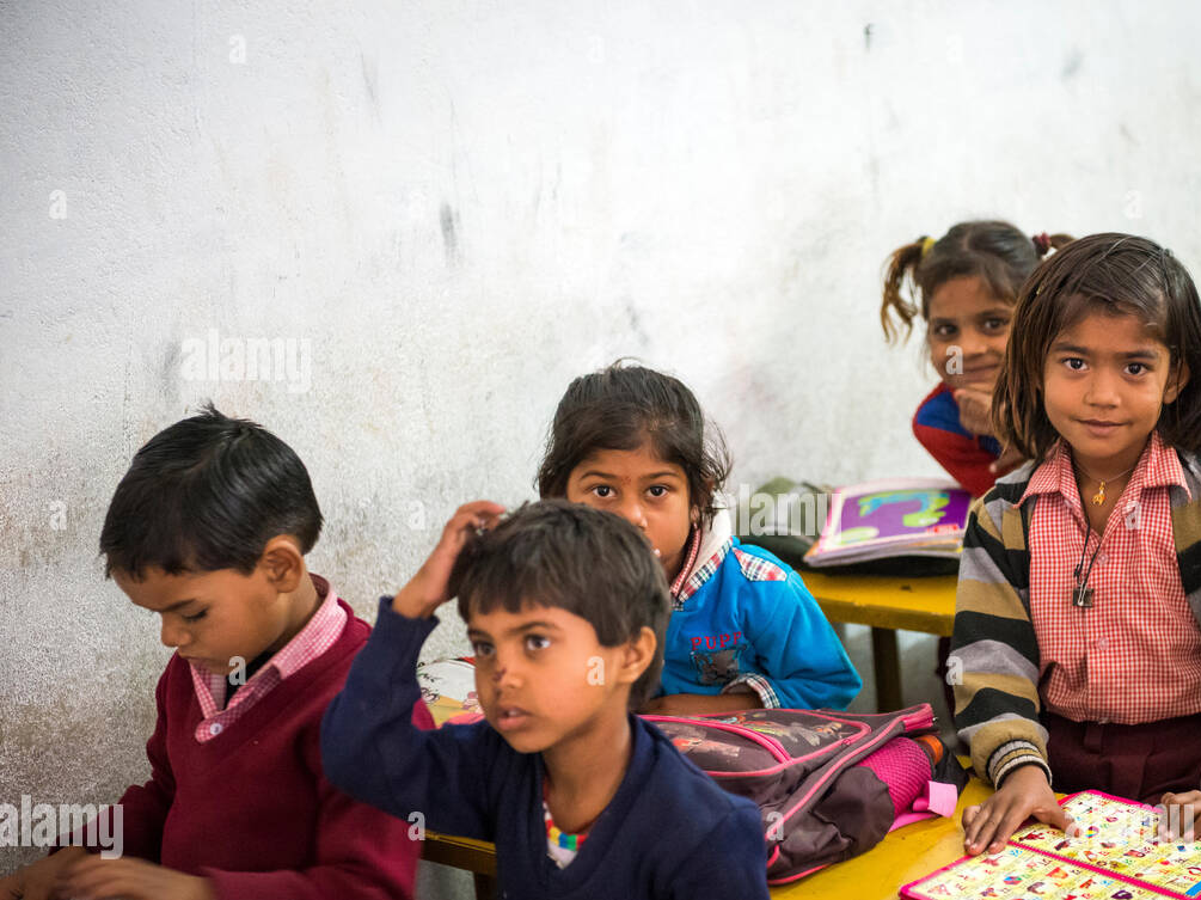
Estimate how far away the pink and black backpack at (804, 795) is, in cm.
202.5
